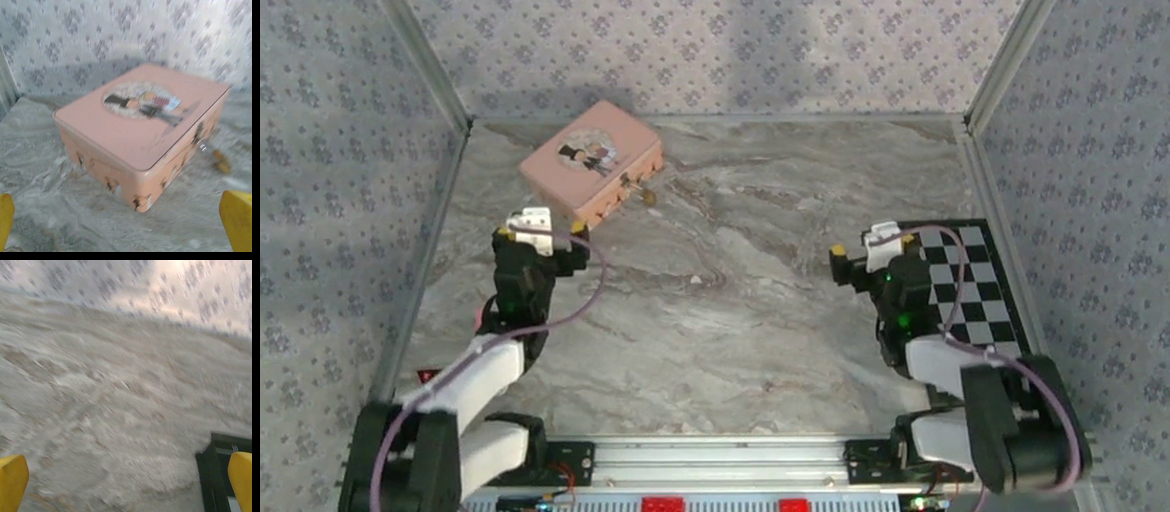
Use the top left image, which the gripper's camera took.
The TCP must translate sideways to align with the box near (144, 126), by 4 centimetres right.
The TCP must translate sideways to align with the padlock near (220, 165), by 17 centimetres right.
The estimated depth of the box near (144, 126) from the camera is 27 centimetres.
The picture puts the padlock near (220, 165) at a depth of 31 centimetres.
